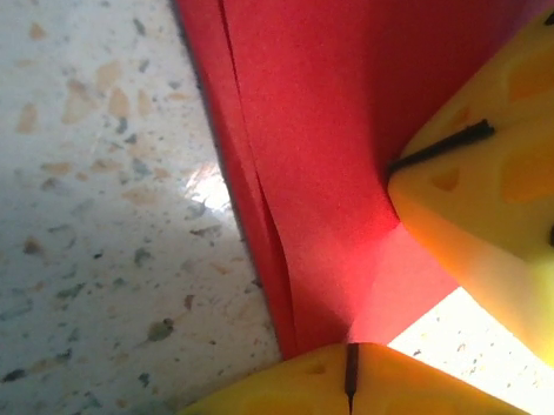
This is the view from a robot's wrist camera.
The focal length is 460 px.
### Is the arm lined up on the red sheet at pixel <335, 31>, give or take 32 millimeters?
no

